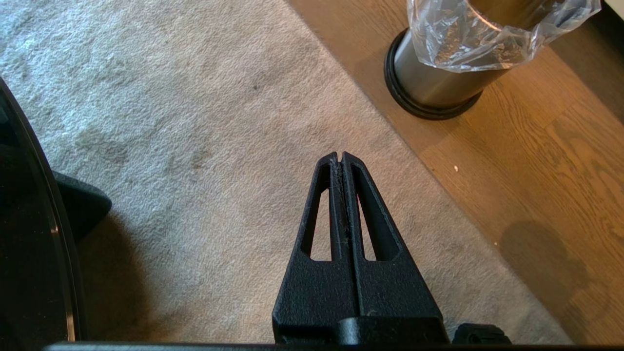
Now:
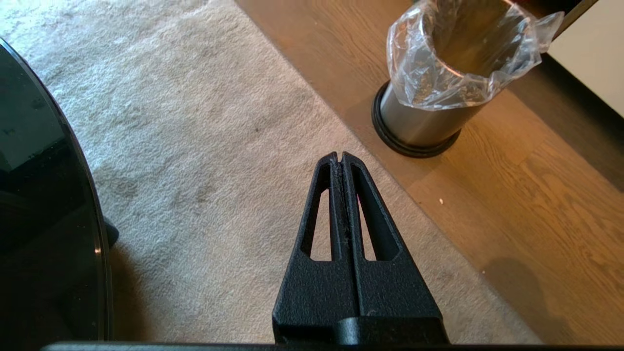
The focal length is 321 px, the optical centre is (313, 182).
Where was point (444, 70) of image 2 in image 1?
[478, 21]
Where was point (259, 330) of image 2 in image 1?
[261, 300]
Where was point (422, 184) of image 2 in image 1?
[436, 149]
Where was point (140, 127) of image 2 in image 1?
[126, 85]
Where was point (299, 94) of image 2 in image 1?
[302, 46]
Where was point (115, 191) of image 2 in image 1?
[104, 157]
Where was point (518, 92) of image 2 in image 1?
[555, 44]
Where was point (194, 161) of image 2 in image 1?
[187, 122]
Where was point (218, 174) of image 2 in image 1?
[214, 137]
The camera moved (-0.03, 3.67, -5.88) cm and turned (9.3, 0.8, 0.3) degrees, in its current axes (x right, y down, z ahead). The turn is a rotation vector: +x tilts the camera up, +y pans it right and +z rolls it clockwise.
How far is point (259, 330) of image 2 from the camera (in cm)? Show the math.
In image 1: (261, 300)
Lens distortion: small
Corrected for the turn = (261, 300) rotated by (-9.3, -0.8, -0.3) degrees = (253, 364)
Shift in y = 364 - 330 = 34 px
Pixels from centre = 364 - 182 = 182 px
Depth = (focal length × move down - pixels from centre × move ahead) / shift = (321 × 3.67 - 182 × (-5.88)) / 34 = (1178.07 - (-1070.16)) / 34 = 2248.23 / 34 = 66.1 cm
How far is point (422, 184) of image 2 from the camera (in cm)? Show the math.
In image 1: (436, 149)
Lens distortion: small
Corrected for the turn = (436, 149) rotated by (-9.3, -0.8, -0.3) degrees = (430, 201)
Shift in y = 201 - 184 = 17 px
Pixels from centre = 201 - 182 = 19 px
Depth = (focal length × move down - pixels from centre × move ahead) / shift = (321 × 3.67 - 19 × (-5.88)) / 17 = (1178.07 - (-111.72)) / 17 = 1289.79 / 17 = 75.9 cm
